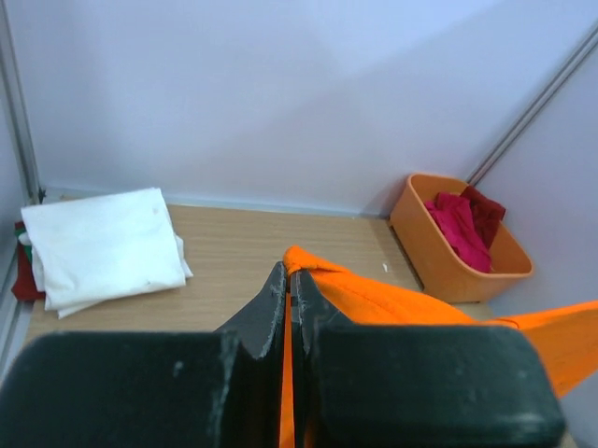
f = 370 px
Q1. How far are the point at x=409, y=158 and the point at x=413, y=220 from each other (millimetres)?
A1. 180 mm

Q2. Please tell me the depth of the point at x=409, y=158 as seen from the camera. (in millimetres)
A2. 1041 mm

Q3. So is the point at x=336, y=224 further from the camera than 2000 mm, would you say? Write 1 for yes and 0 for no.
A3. 0

